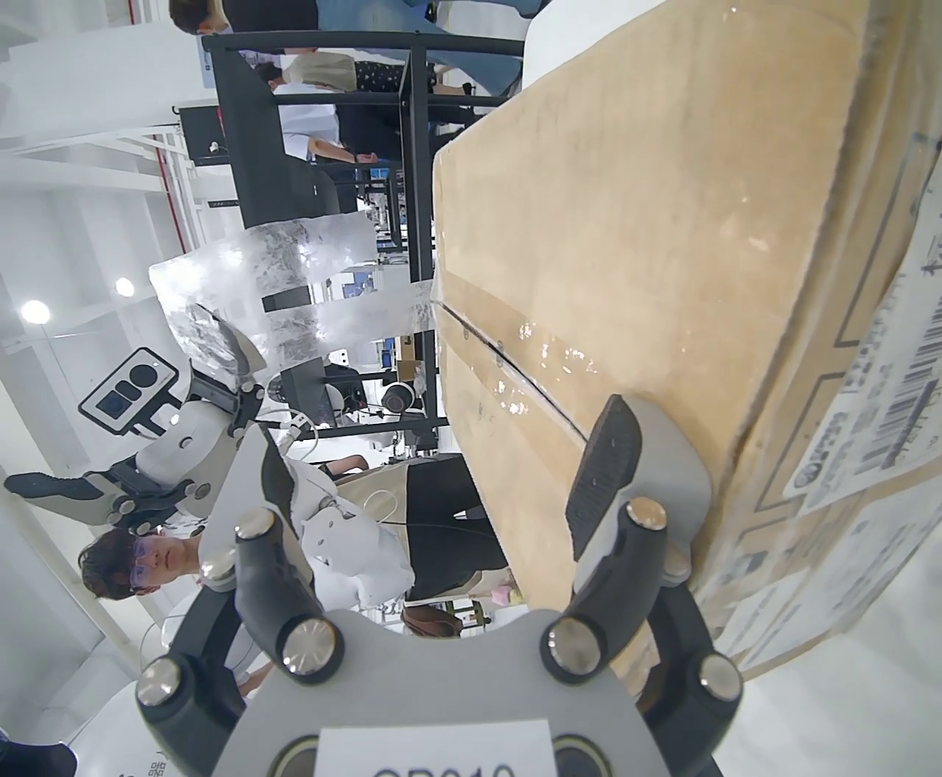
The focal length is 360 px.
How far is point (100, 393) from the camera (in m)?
0.253
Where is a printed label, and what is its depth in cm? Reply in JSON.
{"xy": [518, 748], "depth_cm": 4.6}
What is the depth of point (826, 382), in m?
0.064
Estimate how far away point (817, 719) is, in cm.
17.8
